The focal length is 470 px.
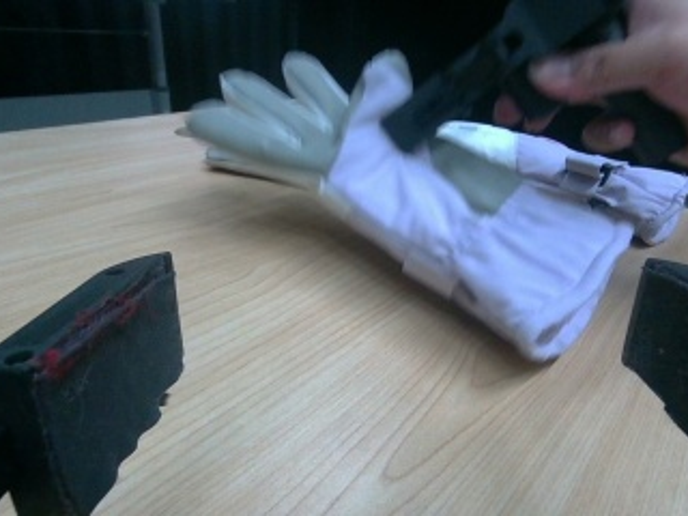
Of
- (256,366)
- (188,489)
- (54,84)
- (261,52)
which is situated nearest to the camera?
(188,489)

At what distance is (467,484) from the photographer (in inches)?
5.76

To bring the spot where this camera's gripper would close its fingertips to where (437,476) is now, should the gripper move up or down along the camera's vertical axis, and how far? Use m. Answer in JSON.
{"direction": "down", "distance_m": 0.064}

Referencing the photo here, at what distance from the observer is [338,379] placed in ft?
0.61

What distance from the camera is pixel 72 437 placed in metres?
0.06

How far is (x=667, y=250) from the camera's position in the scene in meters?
0.32

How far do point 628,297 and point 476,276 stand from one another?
117 millimetres

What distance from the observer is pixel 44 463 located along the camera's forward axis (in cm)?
6.0

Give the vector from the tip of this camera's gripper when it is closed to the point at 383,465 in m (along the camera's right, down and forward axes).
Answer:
(-0.001, 0.061, 0.039)

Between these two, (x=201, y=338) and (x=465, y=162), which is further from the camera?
(x=465, y=162)

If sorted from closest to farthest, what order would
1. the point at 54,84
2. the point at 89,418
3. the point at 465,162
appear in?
the point at 89,418
the point at 465,162
the point at 54,84

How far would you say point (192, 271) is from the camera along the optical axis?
248 mm

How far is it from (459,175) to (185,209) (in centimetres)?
18.3

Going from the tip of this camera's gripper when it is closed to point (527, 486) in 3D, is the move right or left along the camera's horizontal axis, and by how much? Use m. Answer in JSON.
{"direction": "right", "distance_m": 0.045}

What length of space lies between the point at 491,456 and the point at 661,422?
0.246 feet

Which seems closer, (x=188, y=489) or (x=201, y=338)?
(x=188, y=489)

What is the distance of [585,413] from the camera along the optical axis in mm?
177

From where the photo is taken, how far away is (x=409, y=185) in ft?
0.77

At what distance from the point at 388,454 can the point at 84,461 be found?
0.358 ft

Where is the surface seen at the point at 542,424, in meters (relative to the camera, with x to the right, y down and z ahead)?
(0.074, 0.062, 0.171)

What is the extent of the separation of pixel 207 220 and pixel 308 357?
5.82 inches

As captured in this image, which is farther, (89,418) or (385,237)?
(385,237)

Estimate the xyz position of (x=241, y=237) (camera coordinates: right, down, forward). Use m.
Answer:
(-0.062, -0.013, 0.288)

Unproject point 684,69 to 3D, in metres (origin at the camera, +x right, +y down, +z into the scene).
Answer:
(0.154, -0.085, 0.203)

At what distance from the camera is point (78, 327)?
0.07m

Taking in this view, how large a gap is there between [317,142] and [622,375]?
0.19 metres

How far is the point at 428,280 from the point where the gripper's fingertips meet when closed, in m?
0.11
